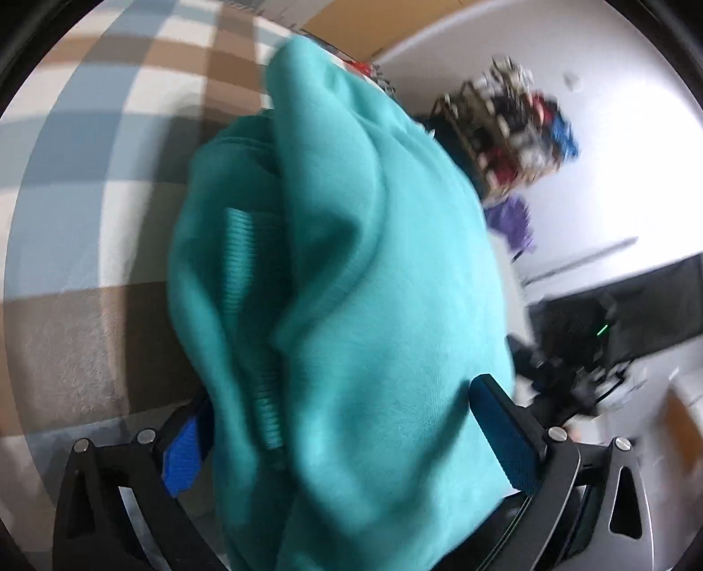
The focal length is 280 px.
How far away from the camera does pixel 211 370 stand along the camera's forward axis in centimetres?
7.7

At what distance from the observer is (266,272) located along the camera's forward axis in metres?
0.09

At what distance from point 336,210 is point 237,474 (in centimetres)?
9.4

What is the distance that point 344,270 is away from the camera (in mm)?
83

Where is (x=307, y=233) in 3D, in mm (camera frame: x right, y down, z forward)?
(-14, -16, 84)

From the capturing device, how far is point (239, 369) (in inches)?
3.16

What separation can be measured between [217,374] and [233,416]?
0.56 inches

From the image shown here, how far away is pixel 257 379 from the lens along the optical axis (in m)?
0.08

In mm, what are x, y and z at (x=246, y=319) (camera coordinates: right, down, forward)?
(-34, 11, 83)

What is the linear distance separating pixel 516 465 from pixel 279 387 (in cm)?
8.5

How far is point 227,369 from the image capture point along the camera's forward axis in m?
0.08

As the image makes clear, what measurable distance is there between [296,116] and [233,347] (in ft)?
0.27

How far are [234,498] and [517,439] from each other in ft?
0.34

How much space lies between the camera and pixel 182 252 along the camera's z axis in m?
0.09

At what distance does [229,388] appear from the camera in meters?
0.08

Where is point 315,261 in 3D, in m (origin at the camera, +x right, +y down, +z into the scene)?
(-0.011, -0.007, 0.084)

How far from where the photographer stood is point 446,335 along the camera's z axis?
0.324 feet
